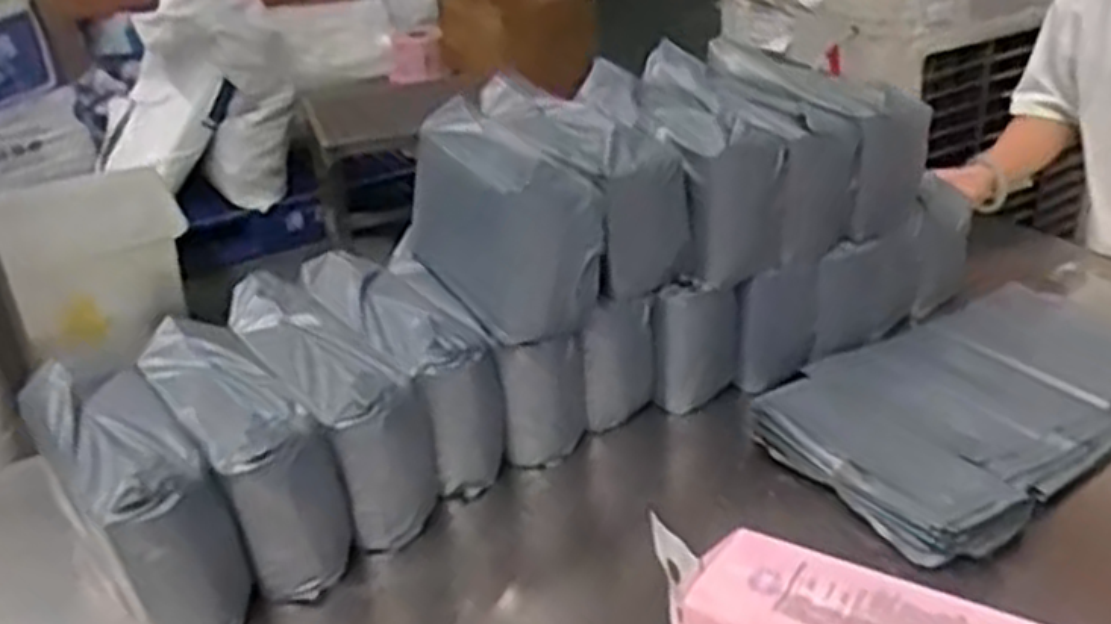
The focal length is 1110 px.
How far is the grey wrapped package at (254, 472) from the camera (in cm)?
94.7
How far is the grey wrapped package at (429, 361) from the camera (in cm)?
106.6
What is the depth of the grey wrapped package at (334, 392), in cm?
101.1
